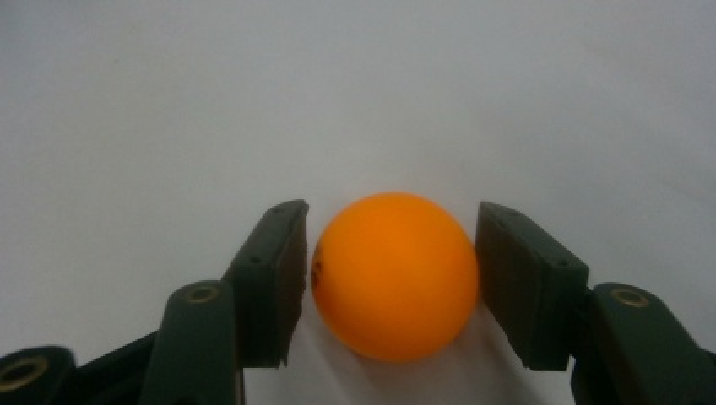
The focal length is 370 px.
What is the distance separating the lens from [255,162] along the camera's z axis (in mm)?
140

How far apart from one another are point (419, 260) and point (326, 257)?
0.021 m

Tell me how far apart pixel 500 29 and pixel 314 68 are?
8.3cm

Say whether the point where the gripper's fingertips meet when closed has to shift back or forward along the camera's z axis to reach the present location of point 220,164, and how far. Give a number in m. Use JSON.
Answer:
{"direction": "forward", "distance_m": 0.028}

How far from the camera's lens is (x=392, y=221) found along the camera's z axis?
0.269 ft

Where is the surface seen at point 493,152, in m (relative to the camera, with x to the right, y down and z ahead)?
(0.050, -0.018, 0.133)

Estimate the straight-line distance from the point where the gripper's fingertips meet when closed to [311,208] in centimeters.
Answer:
3.0

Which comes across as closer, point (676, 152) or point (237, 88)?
point (676, 152)

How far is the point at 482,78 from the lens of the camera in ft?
0.487

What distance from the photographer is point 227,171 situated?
0.139 metres

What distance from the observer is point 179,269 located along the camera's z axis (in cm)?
12.3

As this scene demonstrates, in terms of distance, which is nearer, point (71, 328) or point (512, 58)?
point (71, 328)

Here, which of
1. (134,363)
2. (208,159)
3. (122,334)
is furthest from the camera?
(208,159)

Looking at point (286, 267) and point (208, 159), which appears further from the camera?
point (208, 159)

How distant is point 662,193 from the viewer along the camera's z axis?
121 mm

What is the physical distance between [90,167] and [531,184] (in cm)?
16.8

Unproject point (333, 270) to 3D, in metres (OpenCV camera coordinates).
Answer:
(-0.005, 0.015, 0.081)

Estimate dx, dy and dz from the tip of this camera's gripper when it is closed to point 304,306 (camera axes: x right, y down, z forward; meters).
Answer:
(-0.024, 0.024, -0.005)

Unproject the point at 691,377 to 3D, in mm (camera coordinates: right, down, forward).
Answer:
(43, 23, 47)

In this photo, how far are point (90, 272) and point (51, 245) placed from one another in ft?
0.069

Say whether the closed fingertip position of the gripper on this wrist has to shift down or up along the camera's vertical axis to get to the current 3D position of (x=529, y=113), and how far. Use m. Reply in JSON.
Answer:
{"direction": "up", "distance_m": 0.040}

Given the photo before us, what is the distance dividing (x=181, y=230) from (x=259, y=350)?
3.05 inches

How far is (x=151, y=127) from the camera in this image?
0.152m

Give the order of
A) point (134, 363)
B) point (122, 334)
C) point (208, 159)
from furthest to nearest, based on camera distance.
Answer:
1. point (208, 159)
2. point (122, 334)
3. point (134, 363)

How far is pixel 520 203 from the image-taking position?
0.405 feet

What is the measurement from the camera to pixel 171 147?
146 mm

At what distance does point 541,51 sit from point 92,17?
0.219 meters
